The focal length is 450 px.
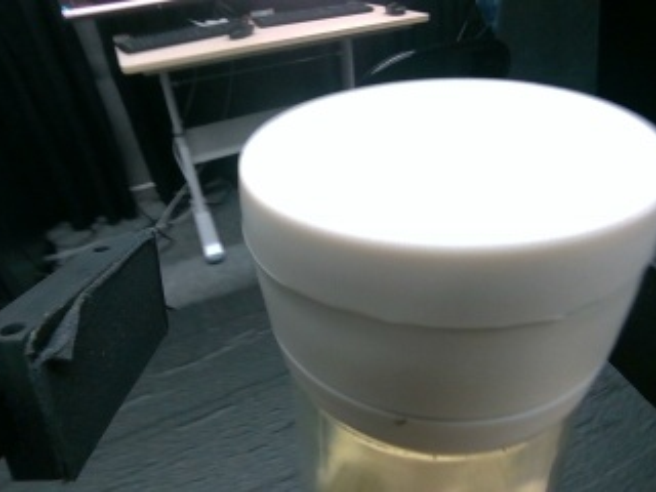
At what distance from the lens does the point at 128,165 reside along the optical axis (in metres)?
2.223

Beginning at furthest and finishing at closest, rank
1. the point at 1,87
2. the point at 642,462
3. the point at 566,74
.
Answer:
the point at 1,87 > the point at 566,74 > the point at 642,462

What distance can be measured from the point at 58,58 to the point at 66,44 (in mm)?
68

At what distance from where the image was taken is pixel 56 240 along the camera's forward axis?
2115mm

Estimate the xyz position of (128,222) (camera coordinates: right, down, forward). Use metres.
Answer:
(-0.974, -0.115, 2.185)

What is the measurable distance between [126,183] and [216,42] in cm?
82.3

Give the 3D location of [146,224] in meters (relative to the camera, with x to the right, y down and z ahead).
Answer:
(-0.869, -0.103, 2.149)

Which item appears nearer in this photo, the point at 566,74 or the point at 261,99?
the point at 566,74

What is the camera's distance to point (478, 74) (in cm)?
120.7

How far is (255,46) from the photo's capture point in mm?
1723

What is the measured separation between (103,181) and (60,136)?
10.09 inches

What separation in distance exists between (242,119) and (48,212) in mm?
1025

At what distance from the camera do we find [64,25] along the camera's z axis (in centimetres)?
180.7

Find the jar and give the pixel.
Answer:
(456, 277)

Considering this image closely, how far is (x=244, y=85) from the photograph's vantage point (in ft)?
7.260

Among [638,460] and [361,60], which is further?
[361,60]

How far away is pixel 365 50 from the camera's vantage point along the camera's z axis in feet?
7.590

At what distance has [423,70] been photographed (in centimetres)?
114.8
